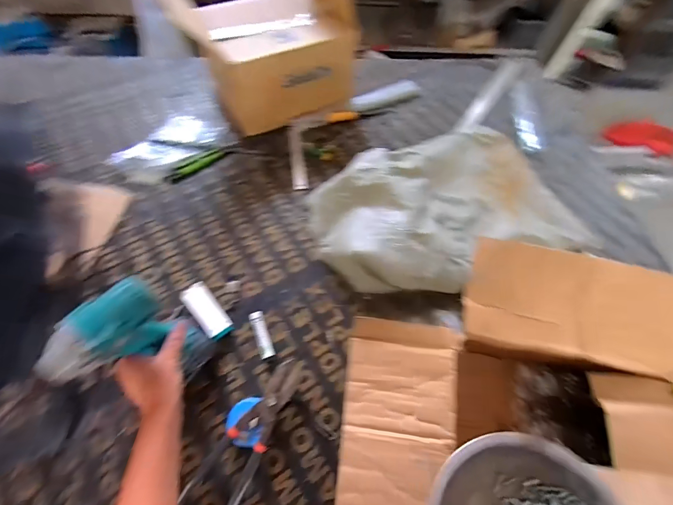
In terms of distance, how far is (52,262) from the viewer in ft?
2.12

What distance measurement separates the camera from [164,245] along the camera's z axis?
2.347 feet

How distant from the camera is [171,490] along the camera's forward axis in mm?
377

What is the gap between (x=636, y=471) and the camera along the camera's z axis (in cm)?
43.5

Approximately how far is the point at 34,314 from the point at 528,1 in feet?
7.79

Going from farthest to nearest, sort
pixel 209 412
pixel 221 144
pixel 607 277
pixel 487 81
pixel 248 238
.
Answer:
pixel 487 81 > pixel 221 144 > pixel 248 238 > pixel 209 412 > pixel 607 277

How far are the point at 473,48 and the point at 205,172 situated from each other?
1727 millimetres

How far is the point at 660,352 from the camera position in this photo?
1.563ft

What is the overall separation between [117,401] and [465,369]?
0.60m

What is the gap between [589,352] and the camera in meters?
0.49

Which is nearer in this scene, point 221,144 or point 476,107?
point 221,144

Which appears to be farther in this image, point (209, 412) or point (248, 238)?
point (248, 238)

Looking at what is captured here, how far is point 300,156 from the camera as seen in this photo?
2.802 feet

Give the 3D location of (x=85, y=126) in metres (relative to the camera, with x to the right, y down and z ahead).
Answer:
(-0.655, -0.330, 0.866)

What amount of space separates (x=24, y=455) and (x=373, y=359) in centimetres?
57.1

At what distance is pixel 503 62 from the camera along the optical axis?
1.08 meters

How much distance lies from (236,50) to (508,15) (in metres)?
1.75

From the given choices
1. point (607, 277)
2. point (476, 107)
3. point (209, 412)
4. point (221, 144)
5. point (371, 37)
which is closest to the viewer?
point (607, 277)

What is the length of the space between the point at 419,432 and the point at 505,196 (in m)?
0.59

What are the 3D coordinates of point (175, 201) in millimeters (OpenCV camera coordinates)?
(-370, -117, 764)

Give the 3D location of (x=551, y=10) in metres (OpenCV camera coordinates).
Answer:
(1.115, -1.258, 1.722)

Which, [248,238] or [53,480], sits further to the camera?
[248,238]

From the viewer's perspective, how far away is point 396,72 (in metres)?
1.06
